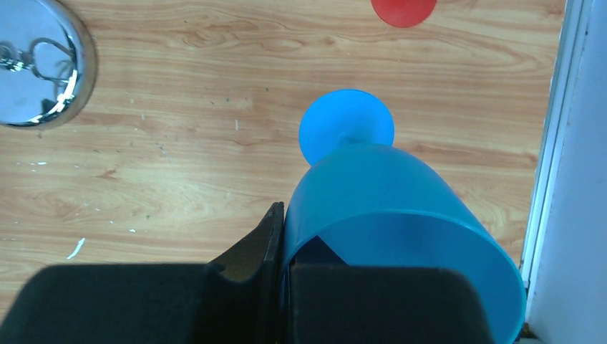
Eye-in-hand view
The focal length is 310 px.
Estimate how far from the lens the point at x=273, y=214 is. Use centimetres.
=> 12.4
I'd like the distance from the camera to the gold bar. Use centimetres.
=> can't see any gold bar
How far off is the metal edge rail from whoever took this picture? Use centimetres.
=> 38.3
